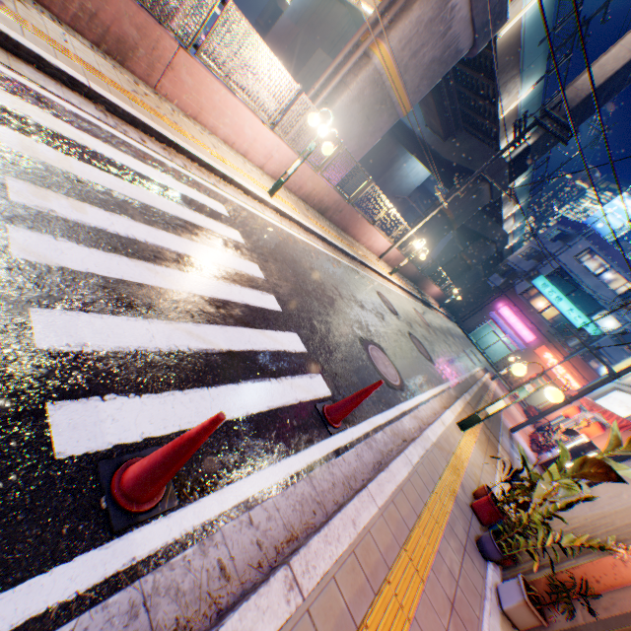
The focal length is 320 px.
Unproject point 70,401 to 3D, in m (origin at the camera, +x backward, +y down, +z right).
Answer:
(-1.94, 0.53, -1.50)

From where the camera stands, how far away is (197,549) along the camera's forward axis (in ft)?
6.30

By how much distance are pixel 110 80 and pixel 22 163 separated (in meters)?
3.48

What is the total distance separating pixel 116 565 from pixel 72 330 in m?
1.50

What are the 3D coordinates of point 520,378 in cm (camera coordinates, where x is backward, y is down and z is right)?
(-3416, 678, 2215)

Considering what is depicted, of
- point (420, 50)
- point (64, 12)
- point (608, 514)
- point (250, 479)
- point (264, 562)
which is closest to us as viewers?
point (264, 562)

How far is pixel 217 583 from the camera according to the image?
1.88 metres

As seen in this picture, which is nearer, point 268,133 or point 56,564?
point 56,564

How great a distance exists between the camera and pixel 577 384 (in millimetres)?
31531

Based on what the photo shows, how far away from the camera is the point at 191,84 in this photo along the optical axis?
22.2ft

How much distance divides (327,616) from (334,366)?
3228 mm

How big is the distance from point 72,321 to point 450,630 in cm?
406

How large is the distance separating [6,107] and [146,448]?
380 cm

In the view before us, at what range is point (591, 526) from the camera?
4043mm

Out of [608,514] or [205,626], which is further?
[608,514]

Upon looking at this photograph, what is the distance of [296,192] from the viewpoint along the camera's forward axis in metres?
10.8

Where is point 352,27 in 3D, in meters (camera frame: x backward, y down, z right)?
(-22.53, -20.59, 2.64)

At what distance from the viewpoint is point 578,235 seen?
32344mm

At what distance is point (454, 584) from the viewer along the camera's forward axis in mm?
3287

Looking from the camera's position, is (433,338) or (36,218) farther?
(433,338)

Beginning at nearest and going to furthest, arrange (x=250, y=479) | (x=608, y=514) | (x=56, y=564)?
1. (x=56, y=564)
2. (x=250, y=479)
3. (x=608, y=514)

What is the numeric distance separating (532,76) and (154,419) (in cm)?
2189

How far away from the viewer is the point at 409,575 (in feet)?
9.40
